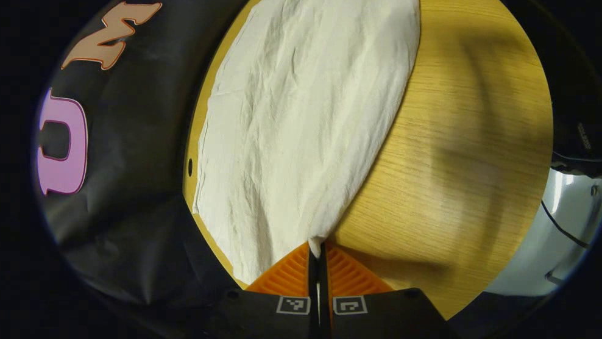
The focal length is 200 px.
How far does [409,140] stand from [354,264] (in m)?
0.087

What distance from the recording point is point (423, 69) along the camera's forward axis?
0.265 ft

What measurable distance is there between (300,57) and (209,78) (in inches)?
17.28

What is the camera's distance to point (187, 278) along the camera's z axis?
0.471 meters

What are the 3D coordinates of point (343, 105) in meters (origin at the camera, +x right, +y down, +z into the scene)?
(0.027, -0.047, 0.118)

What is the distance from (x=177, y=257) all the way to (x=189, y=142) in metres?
0.418

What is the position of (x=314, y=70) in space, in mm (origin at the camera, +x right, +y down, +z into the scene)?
(9, -89, 136)

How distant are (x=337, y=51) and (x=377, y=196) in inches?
4.68

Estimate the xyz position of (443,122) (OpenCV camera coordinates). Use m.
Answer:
(0.072, -0.027, 0.077)

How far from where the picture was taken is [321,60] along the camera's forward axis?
0.427 feet

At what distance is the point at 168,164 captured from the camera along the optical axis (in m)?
0.500

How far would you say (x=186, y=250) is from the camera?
51.7 centimetres

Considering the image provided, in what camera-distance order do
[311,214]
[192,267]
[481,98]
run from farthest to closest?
1. [192,267]
2. [311,214]
3. [481,98]

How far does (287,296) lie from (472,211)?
10.0 centimetres

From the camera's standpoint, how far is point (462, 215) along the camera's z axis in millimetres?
71

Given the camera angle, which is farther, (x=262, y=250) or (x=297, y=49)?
(x=262, y=250)

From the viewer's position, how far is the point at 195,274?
19.67 inches

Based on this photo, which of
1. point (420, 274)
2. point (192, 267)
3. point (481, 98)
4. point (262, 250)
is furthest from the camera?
point (192, 267)

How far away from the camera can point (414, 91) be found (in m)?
0.087

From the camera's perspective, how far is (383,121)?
0.100 meters

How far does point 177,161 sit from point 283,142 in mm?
529

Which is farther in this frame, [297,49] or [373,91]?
[297,49]

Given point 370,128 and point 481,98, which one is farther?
point 370,128
